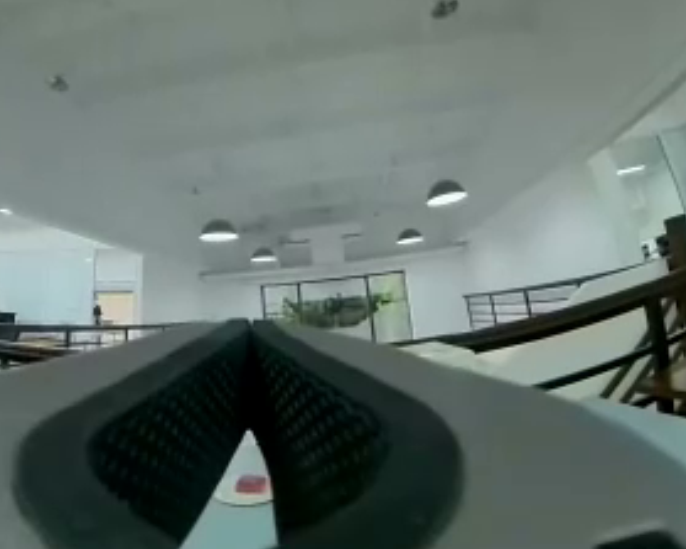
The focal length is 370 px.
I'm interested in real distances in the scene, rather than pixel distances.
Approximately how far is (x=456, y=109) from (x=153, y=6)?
3810 millimetres

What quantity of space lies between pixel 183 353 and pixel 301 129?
462.9cm

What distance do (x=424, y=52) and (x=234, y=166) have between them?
292.4 centimetres

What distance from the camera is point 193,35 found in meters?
2.594

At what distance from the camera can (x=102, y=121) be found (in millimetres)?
3408

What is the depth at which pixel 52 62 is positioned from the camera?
2402 millimetres

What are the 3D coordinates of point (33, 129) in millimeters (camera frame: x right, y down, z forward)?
(-3002, -1222, 2629)

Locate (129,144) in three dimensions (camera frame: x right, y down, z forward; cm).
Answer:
(-266.0, -151.0, 392.5)

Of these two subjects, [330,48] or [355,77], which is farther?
[355,77]

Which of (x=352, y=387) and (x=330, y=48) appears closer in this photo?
(x=352, y=387)

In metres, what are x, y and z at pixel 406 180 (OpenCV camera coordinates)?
(1.058, -1.451, 5.945)

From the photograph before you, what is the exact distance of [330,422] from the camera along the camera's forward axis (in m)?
0.088

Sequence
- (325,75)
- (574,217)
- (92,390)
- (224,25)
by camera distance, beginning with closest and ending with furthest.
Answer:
1. (92,390)
2. (224,25)
3. (325,75)
4. (574,217)

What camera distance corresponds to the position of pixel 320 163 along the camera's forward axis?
16.871 feet

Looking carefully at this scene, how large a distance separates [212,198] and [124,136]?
1.817 meters

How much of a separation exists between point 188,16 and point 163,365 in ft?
10.896

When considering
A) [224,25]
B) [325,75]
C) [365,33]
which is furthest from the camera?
[325,75]

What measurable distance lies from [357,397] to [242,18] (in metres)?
3.358

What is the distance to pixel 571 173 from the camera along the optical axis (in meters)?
4.134

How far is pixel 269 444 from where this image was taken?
0.115 meters

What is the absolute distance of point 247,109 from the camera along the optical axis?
148.84 inches

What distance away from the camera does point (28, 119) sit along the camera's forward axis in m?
2.524

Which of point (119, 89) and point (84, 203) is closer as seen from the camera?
point (119, 89)
